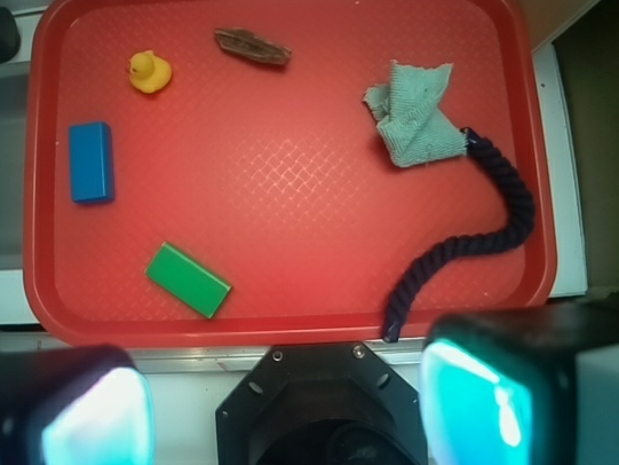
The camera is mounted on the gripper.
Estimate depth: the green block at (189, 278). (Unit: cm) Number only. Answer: 28.4
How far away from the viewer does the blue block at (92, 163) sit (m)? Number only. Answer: 0.285
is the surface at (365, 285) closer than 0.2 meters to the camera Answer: nope
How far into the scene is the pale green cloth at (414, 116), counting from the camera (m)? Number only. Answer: 0.293
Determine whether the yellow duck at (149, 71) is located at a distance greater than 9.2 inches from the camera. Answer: yep
